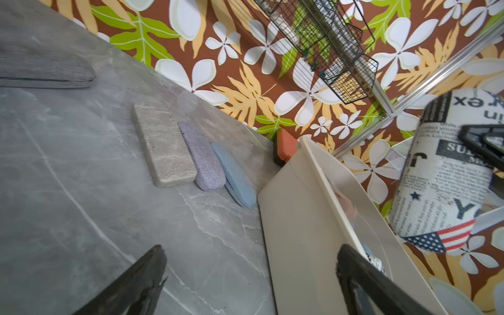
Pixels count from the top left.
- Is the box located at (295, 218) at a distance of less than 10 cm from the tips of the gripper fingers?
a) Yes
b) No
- b
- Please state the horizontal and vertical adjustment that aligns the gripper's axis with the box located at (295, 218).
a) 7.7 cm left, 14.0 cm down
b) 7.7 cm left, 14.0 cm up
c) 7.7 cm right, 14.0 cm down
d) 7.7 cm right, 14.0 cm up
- c
